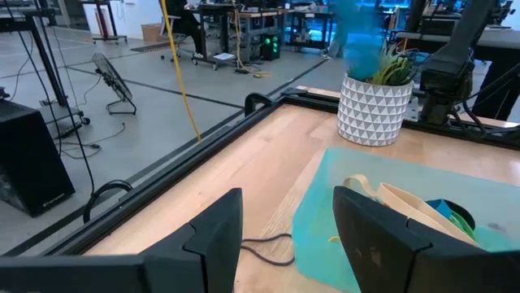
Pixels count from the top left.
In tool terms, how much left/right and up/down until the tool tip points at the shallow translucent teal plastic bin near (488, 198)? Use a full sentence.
Relative to where the gripper currently aims, the shallow translucent teal plastic bin near (488, 198) lies 273 millimetres right and 114 millimetres down.
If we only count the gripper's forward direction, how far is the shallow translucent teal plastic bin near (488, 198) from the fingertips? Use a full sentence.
Along the gripper's pointing direction, the shallow translucent teal plastic bin near (488, 198) lies ahead of the fingertips by 190 millimetres.
